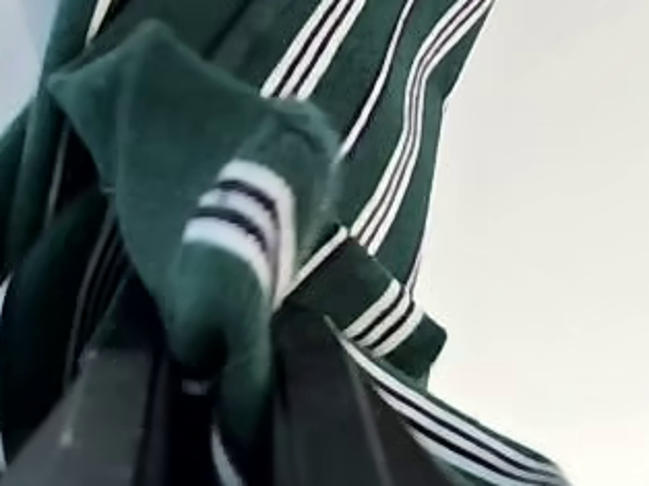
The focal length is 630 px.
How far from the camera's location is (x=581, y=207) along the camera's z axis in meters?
0.21

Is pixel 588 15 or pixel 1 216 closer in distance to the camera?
pixel 1 216

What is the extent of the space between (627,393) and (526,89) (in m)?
0.10

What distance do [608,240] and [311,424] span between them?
0.18 metres

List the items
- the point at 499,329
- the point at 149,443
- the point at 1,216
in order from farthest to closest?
the point at 499,329 > the point at 1,216 > the point at 149,443

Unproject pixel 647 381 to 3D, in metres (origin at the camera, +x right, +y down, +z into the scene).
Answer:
(0.107, 0.046, 0.226)

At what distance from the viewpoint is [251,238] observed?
0.07m

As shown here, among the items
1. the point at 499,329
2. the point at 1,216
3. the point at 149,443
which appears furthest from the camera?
the point at 499,329

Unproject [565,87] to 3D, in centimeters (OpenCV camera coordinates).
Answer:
(7.7, -5.0, 21.5)

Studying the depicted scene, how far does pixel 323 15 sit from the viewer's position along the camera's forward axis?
131 mm

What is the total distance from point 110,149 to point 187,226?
2.0 cm

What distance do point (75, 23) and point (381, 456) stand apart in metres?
0.09

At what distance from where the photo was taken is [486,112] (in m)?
0.20

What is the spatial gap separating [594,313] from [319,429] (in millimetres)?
173

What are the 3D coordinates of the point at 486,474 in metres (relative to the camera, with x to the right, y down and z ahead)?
(0.025, 0.036, 0.102)

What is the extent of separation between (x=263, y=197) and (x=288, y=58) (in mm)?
62

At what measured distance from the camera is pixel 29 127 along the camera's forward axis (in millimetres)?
97

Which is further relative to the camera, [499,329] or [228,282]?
[499,329]

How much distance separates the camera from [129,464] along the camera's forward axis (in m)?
0.06

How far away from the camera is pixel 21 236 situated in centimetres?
9.6

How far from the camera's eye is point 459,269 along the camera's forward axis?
18.9 centimetres

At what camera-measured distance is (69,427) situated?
64mm
